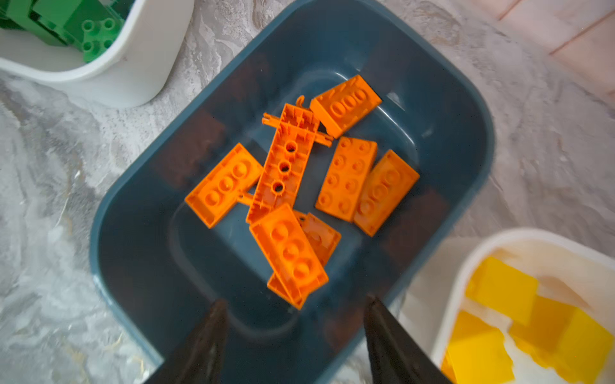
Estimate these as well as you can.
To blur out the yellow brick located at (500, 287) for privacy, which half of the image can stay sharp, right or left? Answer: left
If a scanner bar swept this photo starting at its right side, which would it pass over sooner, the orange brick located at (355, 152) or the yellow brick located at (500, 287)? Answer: the yellow brick
